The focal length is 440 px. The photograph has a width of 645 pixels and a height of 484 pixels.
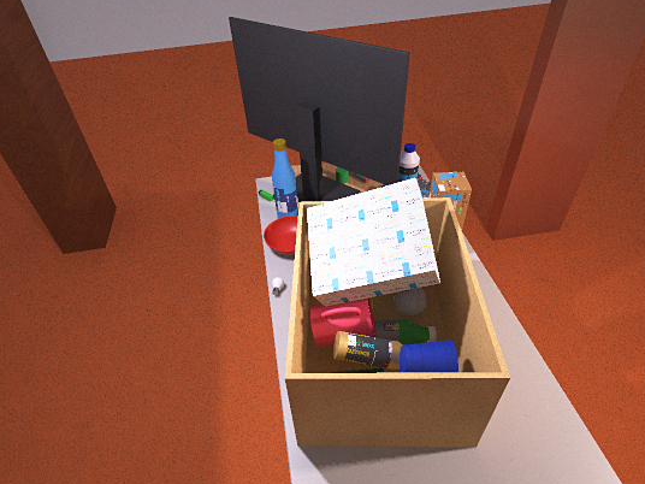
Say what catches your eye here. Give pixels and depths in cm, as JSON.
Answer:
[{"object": "monitor", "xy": [324, 102], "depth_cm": 104.7}, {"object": "mug", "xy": [342, 320], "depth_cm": 77.1}, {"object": "bottle", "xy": [408, 163], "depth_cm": 121.1}]

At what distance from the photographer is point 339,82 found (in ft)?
3.233

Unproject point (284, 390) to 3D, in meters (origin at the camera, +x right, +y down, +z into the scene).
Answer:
(-0.072, 0.282, 0.813)

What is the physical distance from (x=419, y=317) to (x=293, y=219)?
419 mm

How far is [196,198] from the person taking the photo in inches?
111.19

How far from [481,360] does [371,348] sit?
6.91 inches

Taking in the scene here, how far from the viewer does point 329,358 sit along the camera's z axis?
859mm

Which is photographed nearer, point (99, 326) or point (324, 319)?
point (324, 319)

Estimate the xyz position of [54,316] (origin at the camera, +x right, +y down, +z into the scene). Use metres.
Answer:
(-1.342, 0.371, 2.126)

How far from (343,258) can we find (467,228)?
74.99 inches

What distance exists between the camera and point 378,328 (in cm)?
84.0

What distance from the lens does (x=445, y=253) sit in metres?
0.880

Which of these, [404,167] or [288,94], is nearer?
[288,94]

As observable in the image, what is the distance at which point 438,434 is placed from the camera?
693mm

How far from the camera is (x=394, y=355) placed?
2.430 feet

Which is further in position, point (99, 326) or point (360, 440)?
point (99, 326)

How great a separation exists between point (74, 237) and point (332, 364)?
2.124 m

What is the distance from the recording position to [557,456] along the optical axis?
0.709 meters
